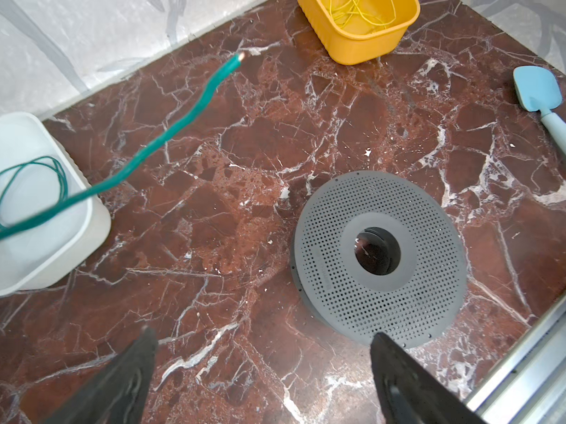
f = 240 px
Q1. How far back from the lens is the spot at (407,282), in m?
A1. 0.29 meters from the camera.

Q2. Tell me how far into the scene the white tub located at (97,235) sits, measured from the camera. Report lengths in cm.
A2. The white tub located at (97,235) sits about 31 centimeters away.

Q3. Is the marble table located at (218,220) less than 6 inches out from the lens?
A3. no

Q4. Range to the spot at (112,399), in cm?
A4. It's roughly 7 centimeters from the lens.

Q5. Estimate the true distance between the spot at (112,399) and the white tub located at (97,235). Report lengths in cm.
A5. About 33 centimeters, straight-line.

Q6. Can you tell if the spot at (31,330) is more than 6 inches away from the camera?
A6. yes

